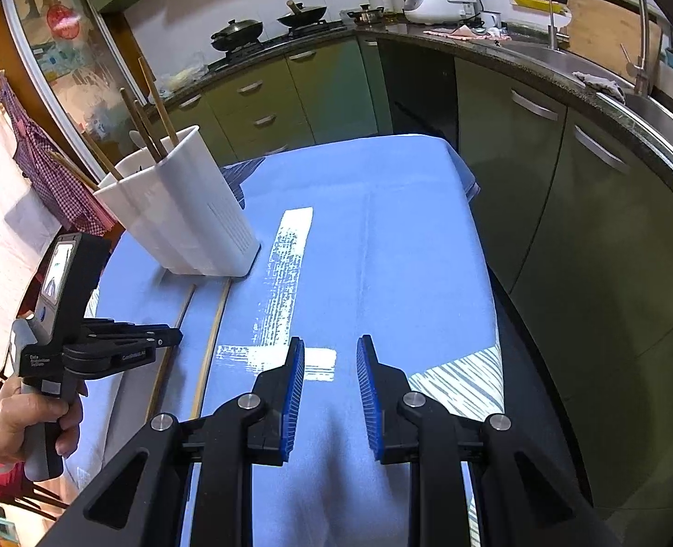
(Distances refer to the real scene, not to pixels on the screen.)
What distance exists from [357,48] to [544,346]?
63.81 inches

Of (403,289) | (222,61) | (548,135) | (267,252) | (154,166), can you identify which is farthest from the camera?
(222,61)

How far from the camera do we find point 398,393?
0.084 meters

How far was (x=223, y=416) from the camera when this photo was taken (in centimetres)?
6.9

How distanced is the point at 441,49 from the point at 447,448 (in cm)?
92.5

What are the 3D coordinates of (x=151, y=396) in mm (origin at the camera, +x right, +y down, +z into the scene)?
(-193, 128, 232)

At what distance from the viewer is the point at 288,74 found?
1.256 metres

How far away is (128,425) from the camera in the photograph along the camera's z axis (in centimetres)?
22.0

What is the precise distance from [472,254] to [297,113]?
5.089 ft

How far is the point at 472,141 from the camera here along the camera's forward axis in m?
0.740

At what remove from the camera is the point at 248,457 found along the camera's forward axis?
0.061 metres

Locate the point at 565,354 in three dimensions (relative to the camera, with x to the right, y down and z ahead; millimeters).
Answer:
(634, 219, 575)

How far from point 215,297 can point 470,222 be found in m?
0.287

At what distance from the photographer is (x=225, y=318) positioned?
27.5 centimetres

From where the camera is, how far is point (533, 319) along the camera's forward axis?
28.81 inches

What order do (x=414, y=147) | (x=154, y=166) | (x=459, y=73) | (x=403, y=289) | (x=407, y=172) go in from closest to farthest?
1. (x=154, y=166)
2. (x=403, y=289)
3. (x=407, y=172)
4. (x=414, y=147)
5. (x=459, y=73)

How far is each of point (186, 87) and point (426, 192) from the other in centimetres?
160.9

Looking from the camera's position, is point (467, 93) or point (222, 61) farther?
point (222, 61)

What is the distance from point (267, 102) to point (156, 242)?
1.429m

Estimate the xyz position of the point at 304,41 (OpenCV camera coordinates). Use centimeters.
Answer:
(-15.2, -121.0, 112.1)

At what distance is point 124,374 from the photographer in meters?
0.261

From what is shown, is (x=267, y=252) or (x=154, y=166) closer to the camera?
(x=154, y=166)

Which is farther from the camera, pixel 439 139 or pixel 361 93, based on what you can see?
pixel 361 93
